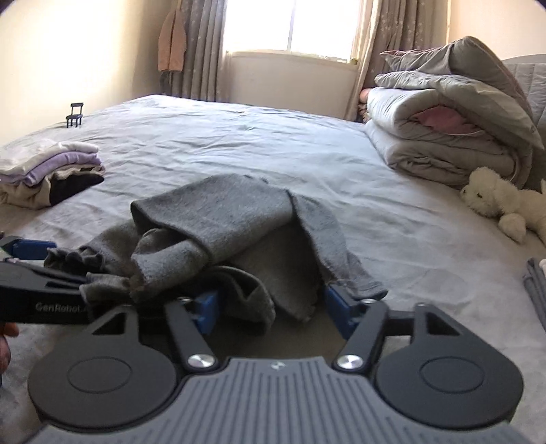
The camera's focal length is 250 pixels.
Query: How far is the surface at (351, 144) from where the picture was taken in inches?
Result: 32
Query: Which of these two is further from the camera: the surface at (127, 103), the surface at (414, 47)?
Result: surface at (414, 47)
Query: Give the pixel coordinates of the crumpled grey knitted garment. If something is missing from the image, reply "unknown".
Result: (218, 235)
